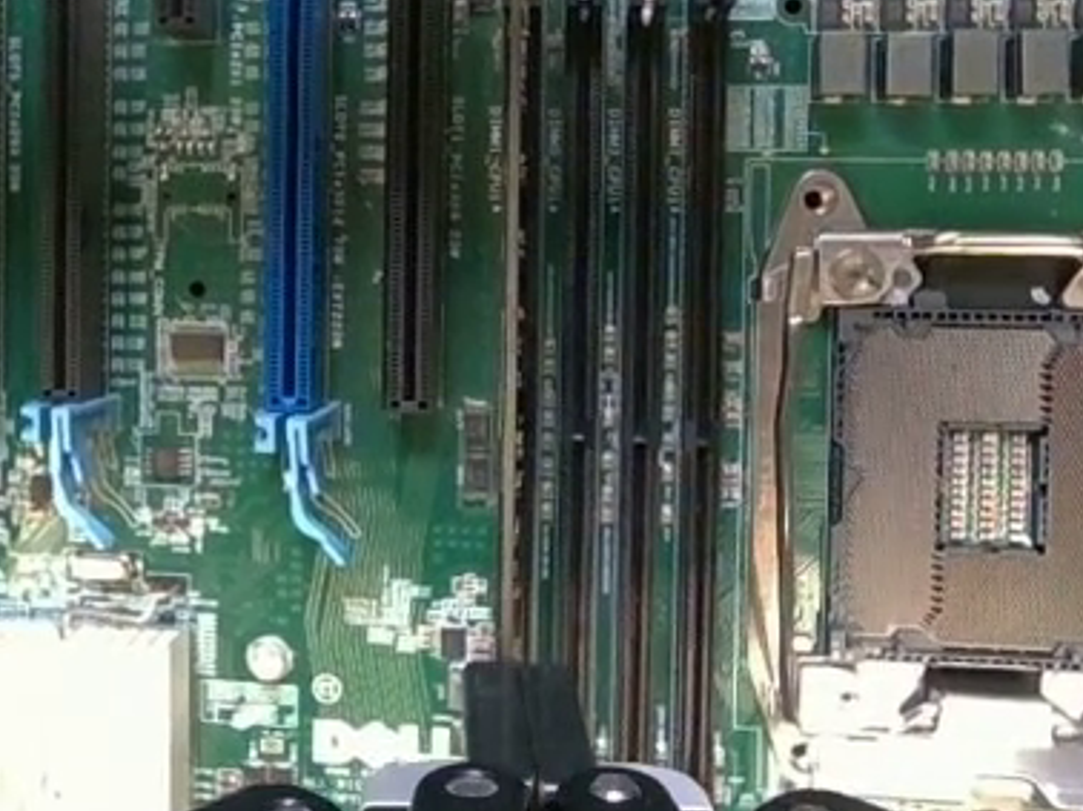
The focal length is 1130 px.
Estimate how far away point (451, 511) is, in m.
0.198
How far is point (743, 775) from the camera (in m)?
0.191
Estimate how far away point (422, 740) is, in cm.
19.9
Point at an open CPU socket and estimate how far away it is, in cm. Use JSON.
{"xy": [1007, 457], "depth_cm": 18.6}
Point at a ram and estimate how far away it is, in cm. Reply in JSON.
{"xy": [522, 316], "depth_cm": 19.4}
